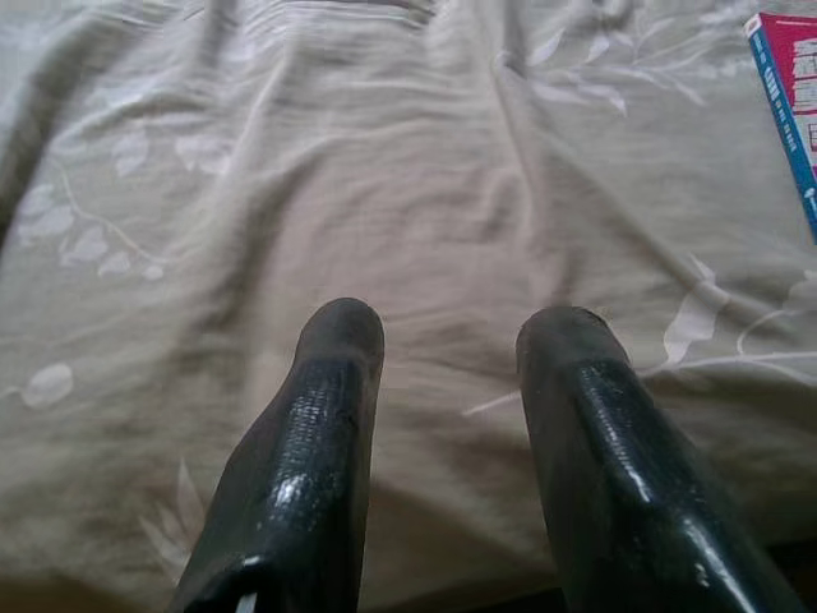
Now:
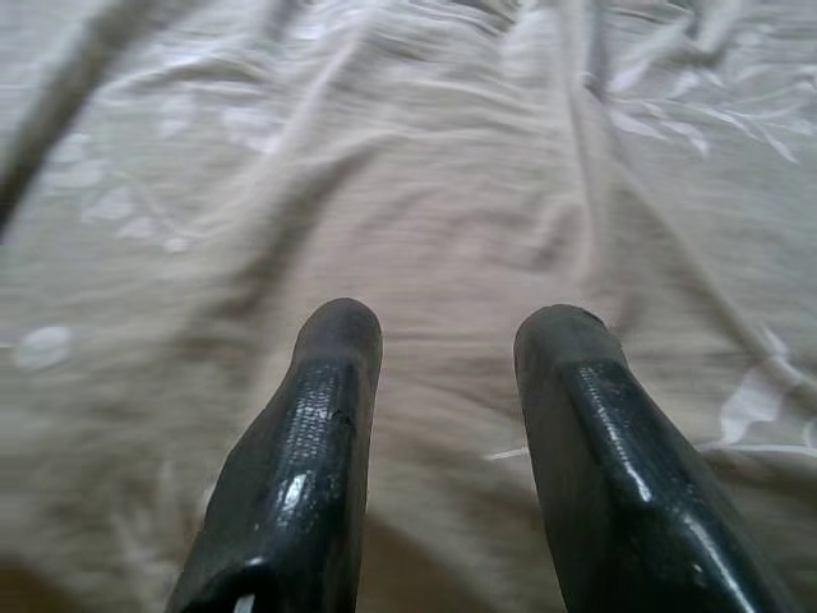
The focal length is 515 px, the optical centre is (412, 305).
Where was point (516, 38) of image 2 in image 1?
[437, 29]
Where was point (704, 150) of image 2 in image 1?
[622, 107]
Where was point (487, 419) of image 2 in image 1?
[460, 379]
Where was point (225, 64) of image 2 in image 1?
[167, 97]
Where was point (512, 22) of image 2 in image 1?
[432, 14]
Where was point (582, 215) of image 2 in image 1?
[520, 184]
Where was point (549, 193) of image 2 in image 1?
[487, 169]
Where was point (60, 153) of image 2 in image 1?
[28, 206]
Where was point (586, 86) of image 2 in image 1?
[506, 64]
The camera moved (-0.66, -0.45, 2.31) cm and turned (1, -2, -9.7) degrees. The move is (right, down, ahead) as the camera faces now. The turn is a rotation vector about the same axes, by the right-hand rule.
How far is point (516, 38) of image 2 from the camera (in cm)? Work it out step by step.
In image 1: (437, 29)
Lens distortion: small
Corrected for the turn = (437, 29) rotated by (-1, 2, 9.7) degrees = (500, 49)
Disparity in x = 500 − 516 = -16 px
Pixels from centre = 500 − 412 = 88 px
Depth = (focal length × move right − pixels from centre × move ahead) ÷ disparity = (515 × (-0.66) − 88 × 2.31) ÷ (-16) = (-339.9 − 203.28) ÷ (-16) = -543.18 ÷ (-16) = 33.9 cm
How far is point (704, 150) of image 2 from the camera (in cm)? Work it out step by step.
In image 1: (622, 107)
Lens distortion: small
Corrected for the turn = (622, 107) rotated by (-1, 2, 9.7) degrees = (672, 154)
Disparity in x = 672 − 704 = -32 px
Pixels from centre = 672 − 412 = 260 px
Depth = (focal length × move right − pixels from centre × move ahead) ÷ disparity = (515 × (-0.66) − 260 × 2.31) ÷ (-32) = (-339.9 − 600.6) ÷ (-32) = -940.5 ÷ (-32) = 29.4 cm
